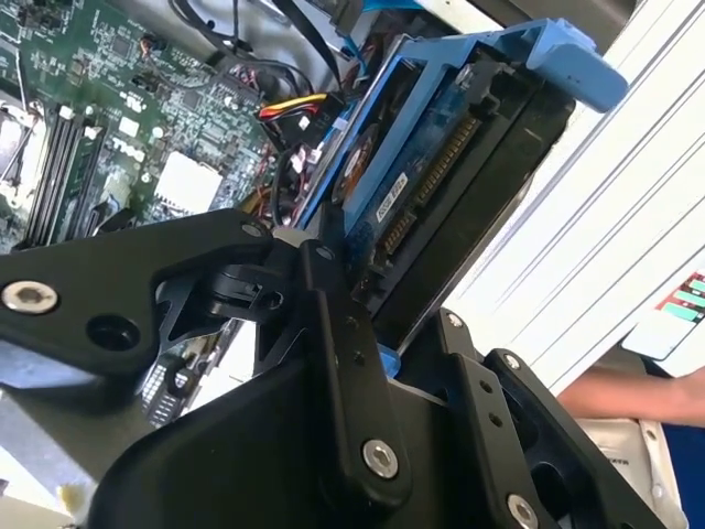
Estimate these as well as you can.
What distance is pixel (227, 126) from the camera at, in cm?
34.1
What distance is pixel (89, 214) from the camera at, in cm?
37.2
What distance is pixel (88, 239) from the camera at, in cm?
7.8
